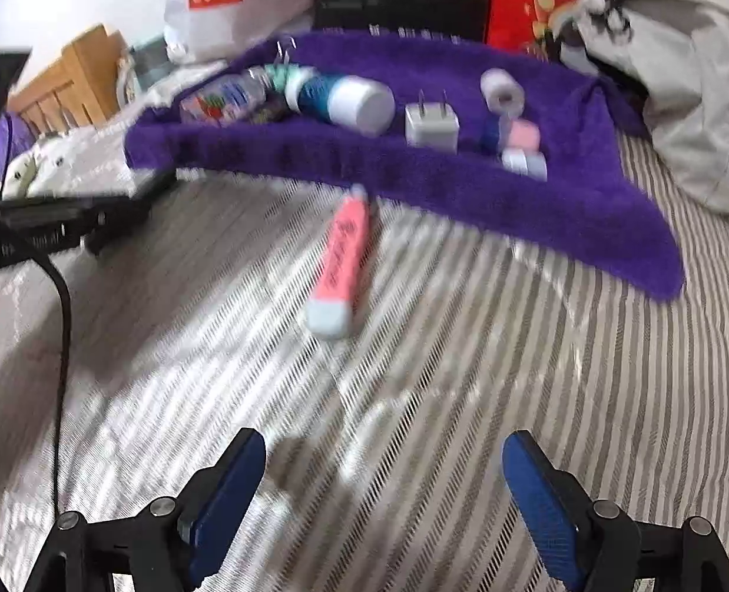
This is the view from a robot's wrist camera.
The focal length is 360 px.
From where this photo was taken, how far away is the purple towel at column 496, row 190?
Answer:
I'd say 150 mm.
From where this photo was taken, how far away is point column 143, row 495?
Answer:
I'd say 111 mm.
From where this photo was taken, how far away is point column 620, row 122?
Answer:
I'd say 232 mm.
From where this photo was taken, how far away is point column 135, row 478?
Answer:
I'd say 115 mm.
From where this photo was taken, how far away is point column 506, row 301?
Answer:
I'd say 149 mm.
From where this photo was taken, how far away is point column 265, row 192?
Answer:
I'd say 204 mm.
